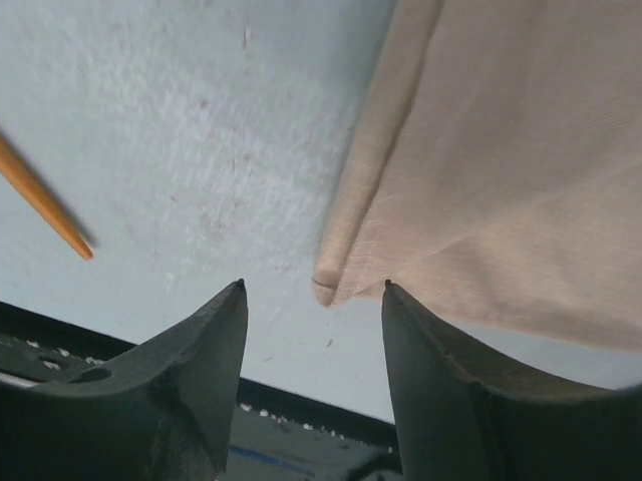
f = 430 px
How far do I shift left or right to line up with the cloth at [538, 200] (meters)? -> For the cloth at [538, 200]: 0.089 m to the right.
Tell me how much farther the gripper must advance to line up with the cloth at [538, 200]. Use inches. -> Around 1.6 in to go.
